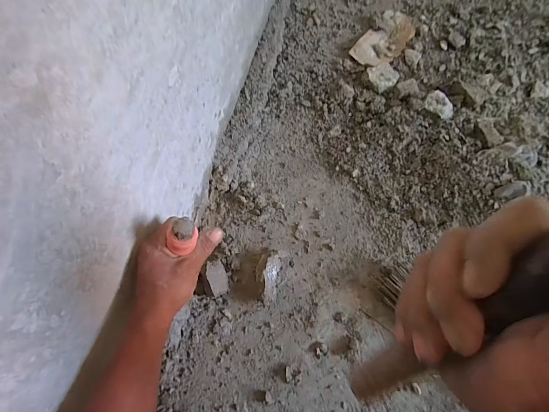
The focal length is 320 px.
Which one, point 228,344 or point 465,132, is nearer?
point 228,344

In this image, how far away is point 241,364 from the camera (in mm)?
479

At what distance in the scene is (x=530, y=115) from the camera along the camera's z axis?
579 millimetres

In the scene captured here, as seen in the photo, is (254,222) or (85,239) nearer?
(85,239)

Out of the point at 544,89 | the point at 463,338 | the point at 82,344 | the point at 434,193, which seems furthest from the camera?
the point at 544,89

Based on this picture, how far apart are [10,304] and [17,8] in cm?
18.9

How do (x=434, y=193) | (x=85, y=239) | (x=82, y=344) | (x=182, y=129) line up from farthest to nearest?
(x=434, y=193)
(x=182, y=129)
(x=82, y=344)
(x=85, y=239)

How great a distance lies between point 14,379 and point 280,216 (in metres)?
0.391

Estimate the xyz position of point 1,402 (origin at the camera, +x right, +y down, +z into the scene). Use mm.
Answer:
(-199, 143, 231)

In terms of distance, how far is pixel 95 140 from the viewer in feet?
0.871

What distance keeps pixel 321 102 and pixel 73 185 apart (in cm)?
48.3

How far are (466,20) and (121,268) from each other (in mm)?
826

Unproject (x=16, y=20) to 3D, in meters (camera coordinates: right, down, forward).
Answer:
(-0.149, -0.107, 0.184)

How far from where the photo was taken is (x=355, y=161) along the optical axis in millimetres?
569

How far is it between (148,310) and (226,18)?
0.416m

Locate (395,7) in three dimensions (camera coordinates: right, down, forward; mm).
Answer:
(273, -447, 716)

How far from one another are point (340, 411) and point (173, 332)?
0.881 ft

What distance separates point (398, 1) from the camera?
2.370 ft

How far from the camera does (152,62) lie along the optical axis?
1.050ft

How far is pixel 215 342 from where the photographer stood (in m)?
0.489

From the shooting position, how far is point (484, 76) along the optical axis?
2.051ft

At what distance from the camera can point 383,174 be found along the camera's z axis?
22.09 inches

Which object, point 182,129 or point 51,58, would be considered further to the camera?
point 182,129
